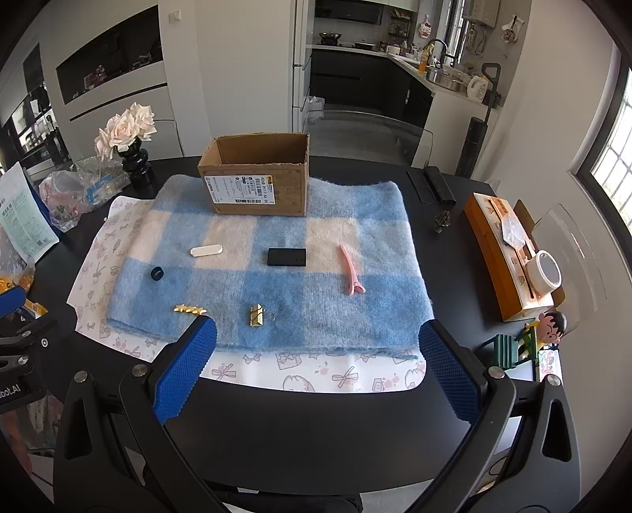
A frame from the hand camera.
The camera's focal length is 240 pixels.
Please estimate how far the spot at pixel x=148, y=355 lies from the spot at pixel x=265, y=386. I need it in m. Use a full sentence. The real-world distance between the spot at pixel x=148, y=355 and the spot at pixel x=265, y=386 is approximately 0.178 m.
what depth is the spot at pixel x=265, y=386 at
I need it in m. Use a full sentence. The distance between the lens and the spot at pixel x=265, y=386 is 0.265 m.
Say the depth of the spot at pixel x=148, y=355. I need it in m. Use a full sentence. From the viewpoint of this photo, the spot at pixel x=148, y=355 is 0.266 m away.
